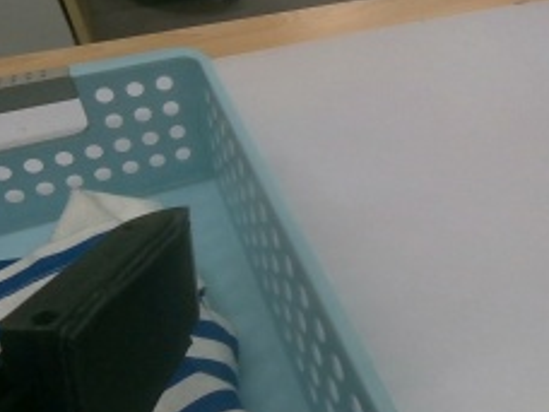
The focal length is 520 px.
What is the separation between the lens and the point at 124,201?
0.289 meters

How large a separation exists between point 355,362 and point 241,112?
10.09 inches

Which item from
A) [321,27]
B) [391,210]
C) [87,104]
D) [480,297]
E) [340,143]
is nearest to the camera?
[480,297]

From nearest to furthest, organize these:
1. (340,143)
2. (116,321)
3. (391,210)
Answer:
(116,321), (391,210), (340,143)

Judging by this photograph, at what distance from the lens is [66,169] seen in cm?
30.3

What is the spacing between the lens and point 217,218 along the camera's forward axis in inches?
12.17

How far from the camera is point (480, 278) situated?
0.268m

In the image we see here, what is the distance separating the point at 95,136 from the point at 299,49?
0.202m

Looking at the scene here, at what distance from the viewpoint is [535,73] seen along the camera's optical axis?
393mm

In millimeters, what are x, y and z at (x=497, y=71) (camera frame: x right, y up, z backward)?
(181, 110, -400)

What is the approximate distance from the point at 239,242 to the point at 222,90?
8.5cm

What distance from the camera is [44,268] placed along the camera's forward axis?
0.823ft

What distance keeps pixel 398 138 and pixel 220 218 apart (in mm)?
133

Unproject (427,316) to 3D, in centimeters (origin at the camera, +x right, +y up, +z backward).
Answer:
(7.7, -5.6, -25.6)

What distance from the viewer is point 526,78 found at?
1.282 feet

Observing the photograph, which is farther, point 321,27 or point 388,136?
point 321,27

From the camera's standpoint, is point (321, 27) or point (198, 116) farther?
point (321, 27)

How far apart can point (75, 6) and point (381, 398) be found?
1.429 m

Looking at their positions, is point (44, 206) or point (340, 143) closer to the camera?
point (44, 206)

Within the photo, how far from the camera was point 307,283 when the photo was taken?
18.3cm

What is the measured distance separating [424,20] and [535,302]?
0.301 meters

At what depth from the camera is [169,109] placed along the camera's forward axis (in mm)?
297

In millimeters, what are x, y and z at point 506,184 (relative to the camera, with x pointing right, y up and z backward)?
(148, 14, -313)
